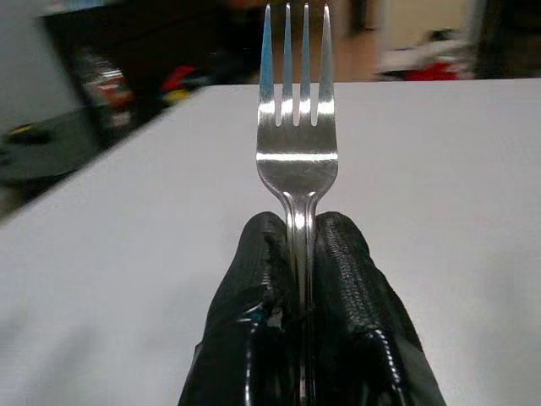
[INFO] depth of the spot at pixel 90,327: 0.236 meters
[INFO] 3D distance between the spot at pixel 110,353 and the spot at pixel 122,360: 0.012 meters
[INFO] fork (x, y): 296,128
